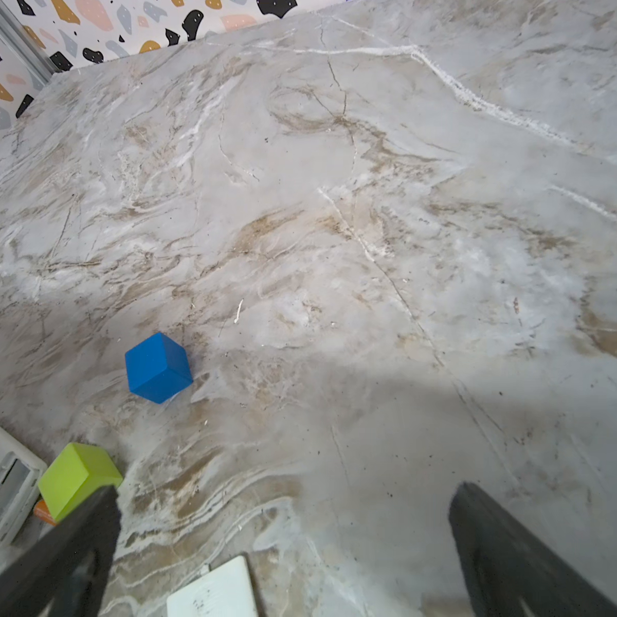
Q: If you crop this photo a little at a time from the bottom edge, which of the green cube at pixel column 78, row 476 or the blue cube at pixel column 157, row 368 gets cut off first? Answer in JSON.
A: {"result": "the green cube"}
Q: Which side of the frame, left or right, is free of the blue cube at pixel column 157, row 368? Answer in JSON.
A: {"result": "right"}
